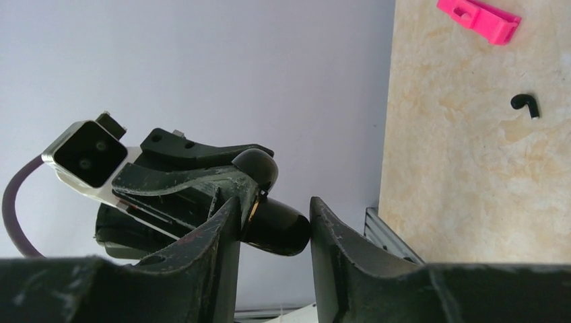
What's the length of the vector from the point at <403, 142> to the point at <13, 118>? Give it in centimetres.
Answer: 80.9 centimetres.
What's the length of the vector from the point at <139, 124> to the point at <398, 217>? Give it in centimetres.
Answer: 58.9 centimetres.
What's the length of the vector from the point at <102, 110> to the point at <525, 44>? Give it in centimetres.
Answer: 72.7 centimetres.
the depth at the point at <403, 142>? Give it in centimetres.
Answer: 56.4 centimetres.
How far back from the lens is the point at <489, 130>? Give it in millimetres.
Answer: 353 millimetres.
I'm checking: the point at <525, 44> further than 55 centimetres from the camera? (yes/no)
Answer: No.
